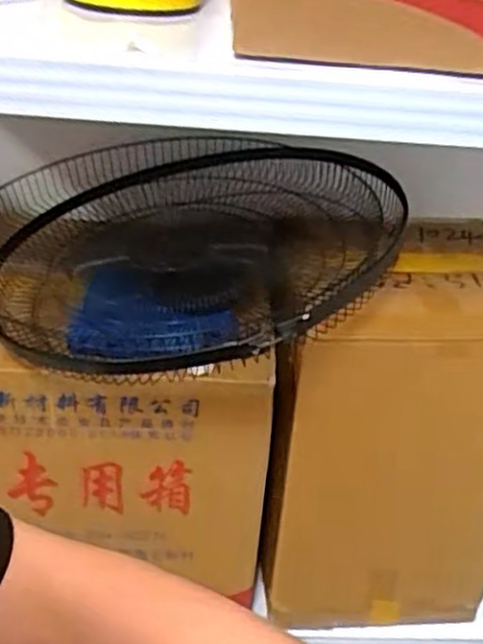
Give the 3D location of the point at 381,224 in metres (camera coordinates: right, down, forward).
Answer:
(0.182, -0.126, 0.940)

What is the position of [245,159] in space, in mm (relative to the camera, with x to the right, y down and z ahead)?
(6, -238, 1080)

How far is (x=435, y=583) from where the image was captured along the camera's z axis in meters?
0.998

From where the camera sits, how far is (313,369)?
816 millimetres

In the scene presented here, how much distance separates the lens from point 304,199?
1002 mm

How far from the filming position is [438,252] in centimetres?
95.2

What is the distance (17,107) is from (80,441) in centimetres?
38.3

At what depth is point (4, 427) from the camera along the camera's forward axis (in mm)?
834

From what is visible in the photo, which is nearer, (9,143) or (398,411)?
(398,411)

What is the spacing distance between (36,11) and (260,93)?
37.8cm

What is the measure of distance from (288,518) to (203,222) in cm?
42.7

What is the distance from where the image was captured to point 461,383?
826mm

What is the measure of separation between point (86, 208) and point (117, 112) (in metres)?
0.436

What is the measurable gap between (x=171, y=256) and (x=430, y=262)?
329 millimetres

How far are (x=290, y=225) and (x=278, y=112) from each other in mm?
344

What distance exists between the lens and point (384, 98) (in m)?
0.646

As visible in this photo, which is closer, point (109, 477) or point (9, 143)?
point (109, 477)

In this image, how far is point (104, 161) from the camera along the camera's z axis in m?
1.091

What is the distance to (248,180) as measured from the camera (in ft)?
3.516

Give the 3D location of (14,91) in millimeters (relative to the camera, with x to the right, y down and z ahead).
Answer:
(-192, -195, 631)
